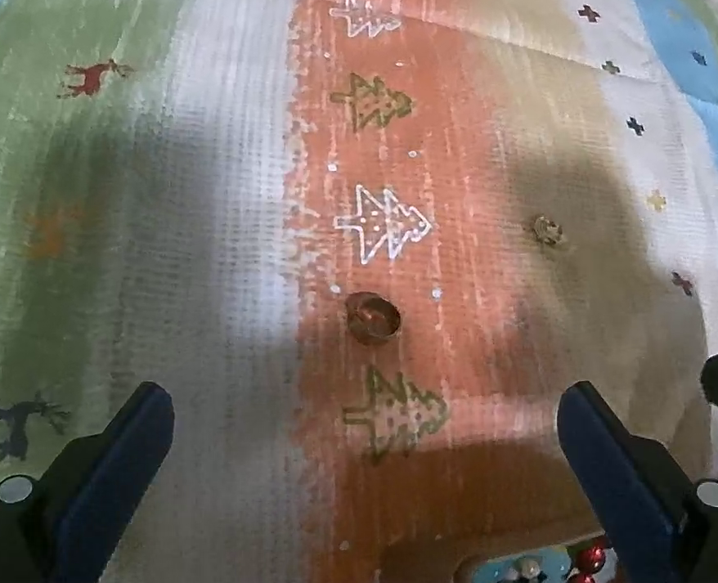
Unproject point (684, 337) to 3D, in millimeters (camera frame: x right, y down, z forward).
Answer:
(187, 30, 246)

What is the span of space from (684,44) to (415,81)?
1.107 feet

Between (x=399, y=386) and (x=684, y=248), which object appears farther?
(x=684, y=248)

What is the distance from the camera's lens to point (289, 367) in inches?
7.40

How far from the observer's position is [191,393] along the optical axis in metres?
0.174

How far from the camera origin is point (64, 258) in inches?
6.92

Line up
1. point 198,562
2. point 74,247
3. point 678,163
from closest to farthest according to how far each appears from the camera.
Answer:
1. point 198,562
2. point 74,247
3. point 678,163

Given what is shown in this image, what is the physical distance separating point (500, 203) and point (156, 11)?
0.212 meters

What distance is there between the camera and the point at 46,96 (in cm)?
19.5

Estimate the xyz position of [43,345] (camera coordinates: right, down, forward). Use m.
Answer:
(-0.118, 0.022, 0.162)

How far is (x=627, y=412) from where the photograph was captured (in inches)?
8.72

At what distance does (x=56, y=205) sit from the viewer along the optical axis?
18.2cm

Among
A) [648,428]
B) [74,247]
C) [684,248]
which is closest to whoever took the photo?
[74,247]

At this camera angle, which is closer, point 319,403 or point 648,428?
point 319,403

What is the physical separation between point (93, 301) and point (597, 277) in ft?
0.780

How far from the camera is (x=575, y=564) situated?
0.175 meters

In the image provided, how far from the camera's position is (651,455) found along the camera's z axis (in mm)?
80

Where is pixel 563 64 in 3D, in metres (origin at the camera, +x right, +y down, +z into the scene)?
(0.142, -0.155, 0.300)

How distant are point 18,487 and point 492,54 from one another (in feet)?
1.038

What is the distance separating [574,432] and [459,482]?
9.9cm

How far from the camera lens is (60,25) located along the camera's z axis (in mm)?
210

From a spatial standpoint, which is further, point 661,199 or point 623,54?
point 623,54

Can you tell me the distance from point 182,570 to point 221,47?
238 mm
